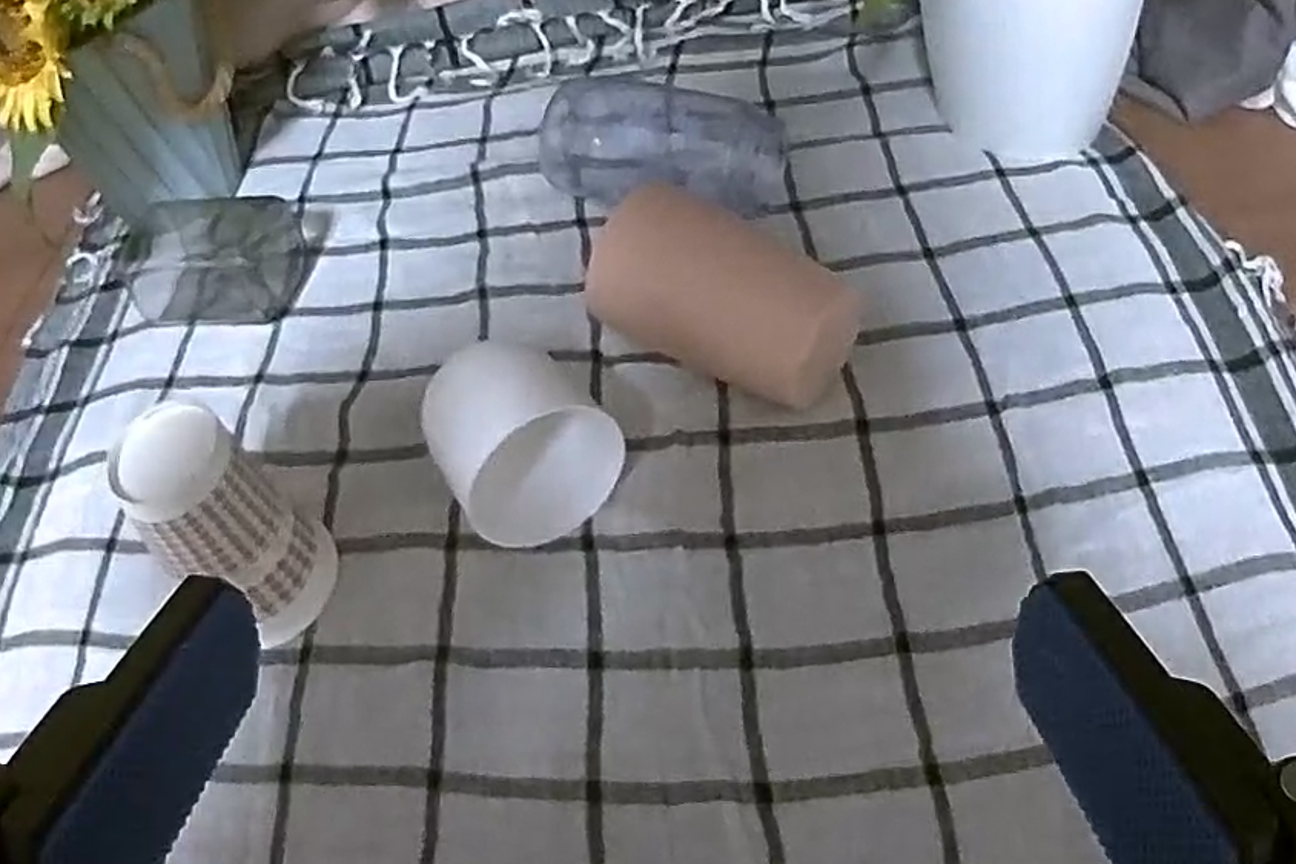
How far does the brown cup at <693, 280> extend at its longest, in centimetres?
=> It's 11.8 centimetres long.
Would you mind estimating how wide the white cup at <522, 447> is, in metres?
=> 0.085 metres
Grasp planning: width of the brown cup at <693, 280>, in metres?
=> Something like 0.065 metres.
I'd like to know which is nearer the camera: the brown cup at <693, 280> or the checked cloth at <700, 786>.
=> The checked cloth is nearer.
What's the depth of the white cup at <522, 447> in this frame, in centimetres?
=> Depth: 34.2 centimetres.
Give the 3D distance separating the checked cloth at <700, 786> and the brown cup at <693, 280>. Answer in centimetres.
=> It comes to 20.0 centimetres.
